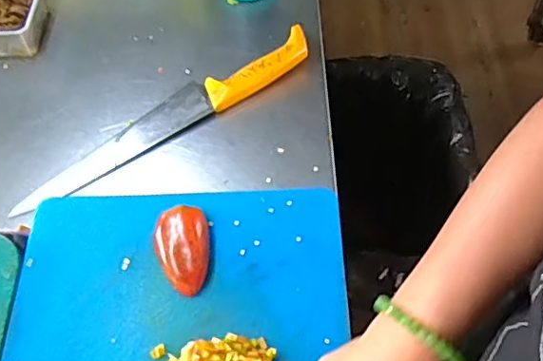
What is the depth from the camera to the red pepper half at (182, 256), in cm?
51.8
